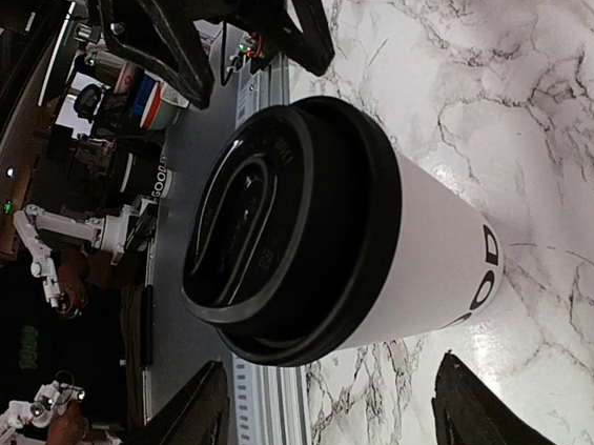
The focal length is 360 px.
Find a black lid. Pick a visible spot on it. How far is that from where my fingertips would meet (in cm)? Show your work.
Where the fingertips would meet: pixel (331, 379), depth ≈ 9.4 cm
Black lid: pixel (290, 256), depth ≈ 8.0 cm
Ahead = object depth - fingertip depth = 8.0 - 9.4 = -1.4 cm
Right of the fingertips ≈ -0.9 cm
Down from the fingertips ≈ -3.8 cm
Distance = sqrt(ahead^2 + right^2 + down^2) = sqrt((-1.4)^2 + (-0.9)^2 + (-3.8)^2) = 4.1 cm
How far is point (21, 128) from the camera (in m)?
2.728
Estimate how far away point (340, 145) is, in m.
0.096
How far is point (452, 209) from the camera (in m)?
0.125
